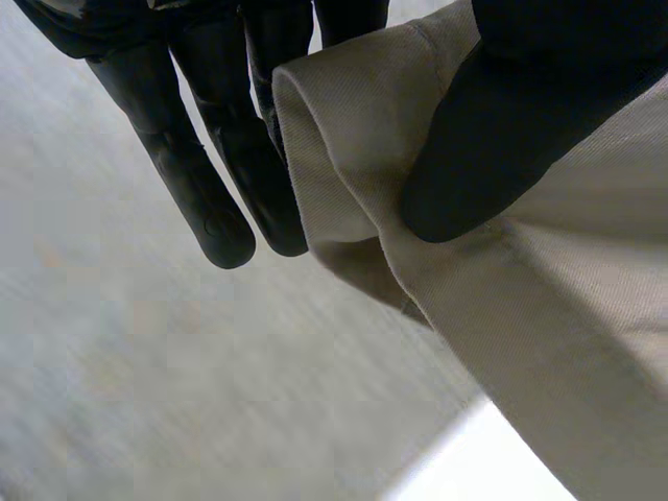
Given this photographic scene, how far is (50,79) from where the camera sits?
2.093ft

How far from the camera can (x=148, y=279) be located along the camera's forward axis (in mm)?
614

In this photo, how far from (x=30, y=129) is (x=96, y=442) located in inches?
18.74

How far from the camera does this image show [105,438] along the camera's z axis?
57.5 centimetres

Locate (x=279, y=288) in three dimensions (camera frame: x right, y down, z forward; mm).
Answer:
(-88, 54, 644)

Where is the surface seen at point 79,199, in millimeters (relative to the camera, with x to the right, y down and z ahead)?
(-387, -82, 616)

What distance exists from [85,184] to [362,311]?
1.549 ft

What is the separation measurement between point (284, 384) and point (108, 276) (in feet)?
1.015

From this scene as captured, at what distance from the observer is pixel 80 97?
642 mm

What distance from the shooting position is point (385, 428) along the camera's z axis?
645mm

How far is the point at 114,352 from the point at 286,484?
0.321m

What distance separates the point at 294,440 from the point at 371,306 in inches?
9.31

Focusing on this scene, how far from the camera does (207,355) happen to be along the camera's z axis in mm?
611

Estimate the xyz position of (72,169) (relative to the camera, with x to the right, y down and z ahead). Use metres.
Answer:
(-0.402, -0.129, 0.621)

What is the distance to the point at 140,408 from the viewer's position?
23.07 inches

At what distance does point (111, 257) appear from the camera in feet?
2.002

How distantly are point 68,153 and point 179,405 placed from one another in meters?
0.418

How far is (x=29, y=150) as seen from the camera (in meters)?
0.616
